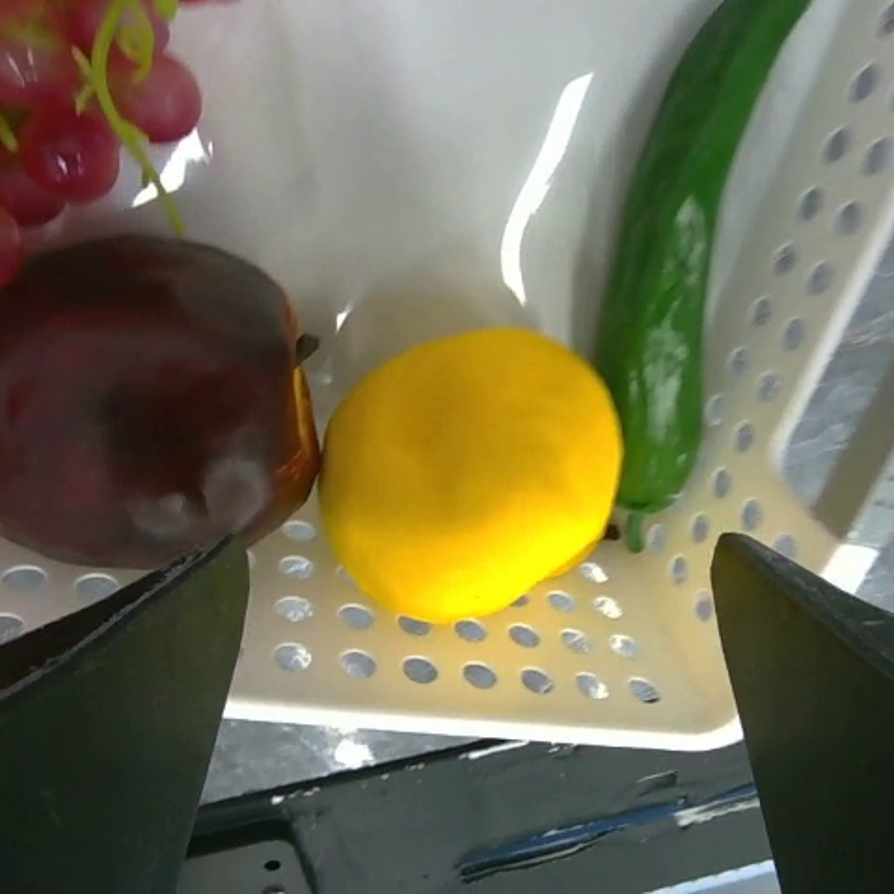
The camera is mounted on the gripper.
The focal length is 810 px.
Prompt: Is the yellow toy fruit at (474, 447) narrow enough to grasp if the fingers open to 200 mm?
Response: Yes.

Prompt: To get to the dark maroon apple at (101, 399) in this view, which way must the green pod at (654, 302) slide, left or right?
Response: left

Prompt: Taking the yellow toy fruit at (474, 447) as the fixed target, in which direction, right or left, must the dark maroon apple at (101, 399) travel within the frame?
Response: right

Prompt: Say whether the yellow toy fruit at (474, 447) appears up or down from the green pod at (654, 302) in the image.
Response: down

